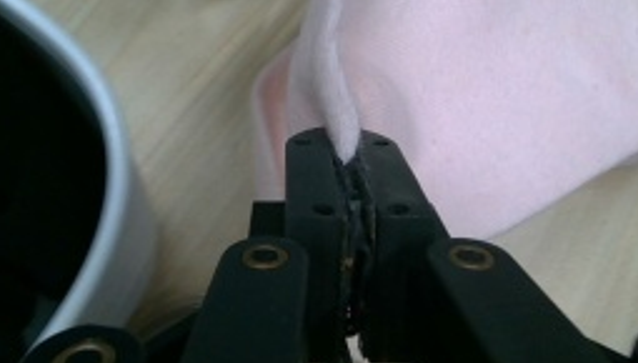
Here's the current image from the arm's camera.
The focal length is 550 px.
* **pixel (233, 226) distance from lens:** 162 millimeters
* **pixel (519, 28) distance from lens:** 135 millimeters
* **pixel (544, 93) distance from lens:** 132 millimeters
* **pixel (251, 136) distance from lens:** 171 millimeters
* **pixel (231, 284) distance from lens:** 64 millimeters
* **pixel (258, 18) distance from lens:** 182 millimeters
